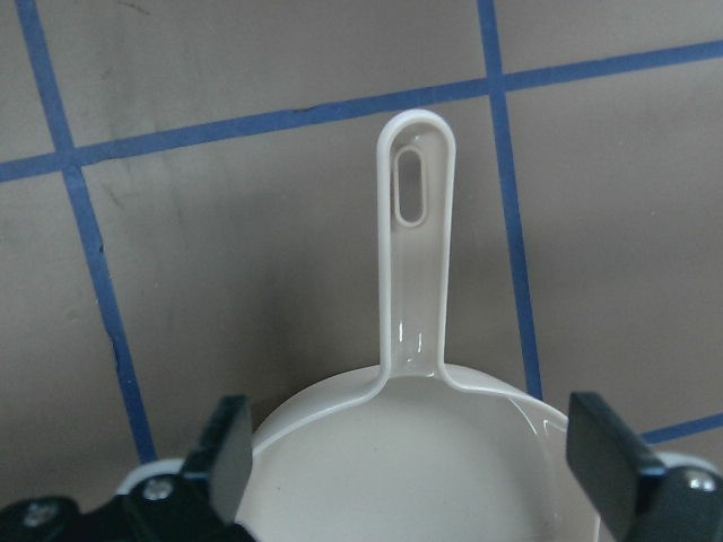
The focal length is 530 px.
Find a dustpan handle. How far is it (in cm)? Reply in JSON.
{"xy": [415, 147], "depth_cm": 30.3}
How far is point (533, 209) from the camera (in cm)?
31.7
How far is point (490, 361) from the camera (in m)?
0.327
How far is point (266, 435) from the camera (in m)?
0.288
